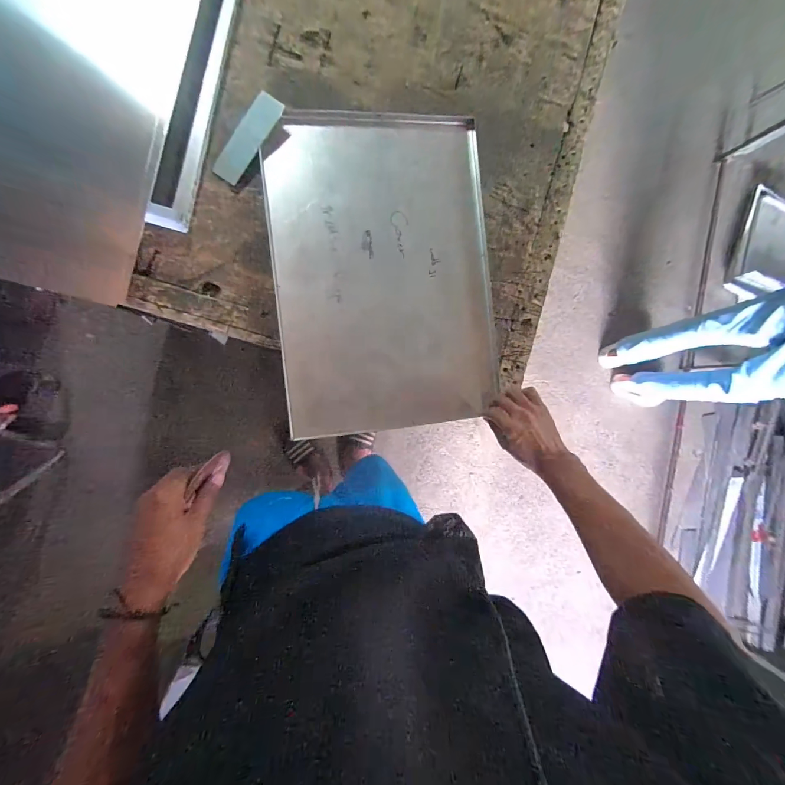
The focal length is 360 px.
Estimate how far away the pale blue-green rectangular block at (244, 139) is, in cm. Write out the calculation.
Opposite edges: (274, 98), (222, 180)
Physical size ≈ 14.4 cm
Size in pixels = √((274 - 222)² + (180 - 98)²) = 97 px
Distance = focal length · physical size / size in pixels = 360 · 14.4 / 97 = 53.4 cm
